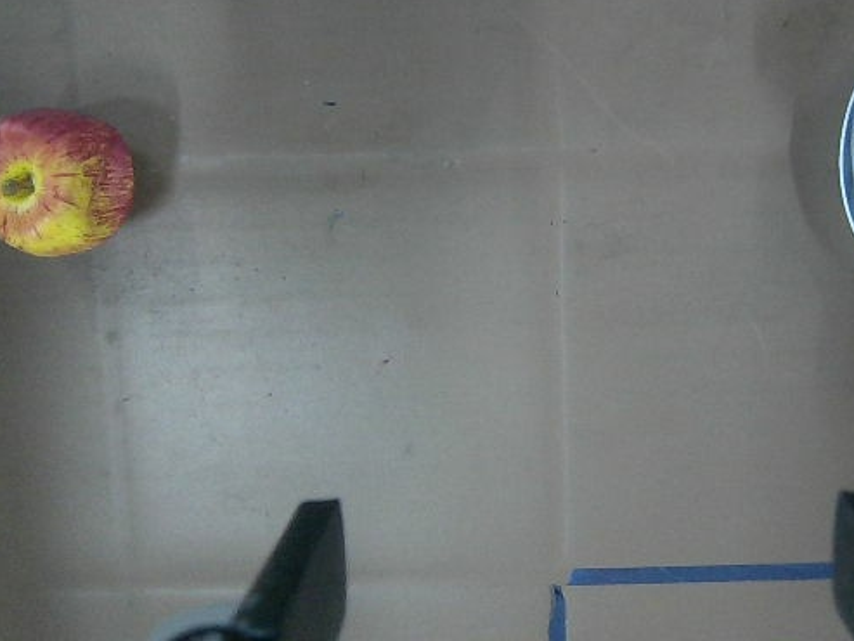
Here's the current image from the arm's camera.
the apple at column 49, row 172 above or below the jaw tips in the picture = above
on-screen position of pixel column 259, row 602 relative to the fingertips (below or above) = below
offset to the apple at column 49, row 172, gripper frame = 0.23 meters left, then 0.06 meters up, then 0.21 meters forward
